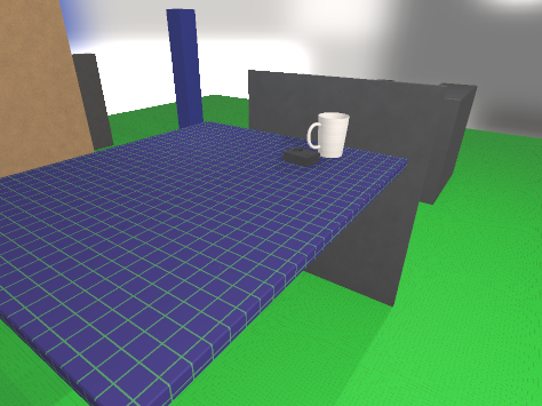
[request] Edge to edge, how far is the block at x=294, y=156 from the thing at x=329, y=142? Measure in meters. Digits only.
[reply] 0.015
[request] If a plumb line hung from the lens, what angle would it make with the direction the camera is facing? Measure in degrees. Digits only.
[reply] 64
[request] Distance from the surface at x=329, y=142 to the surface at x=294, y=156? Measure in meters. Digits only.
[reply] 0.123
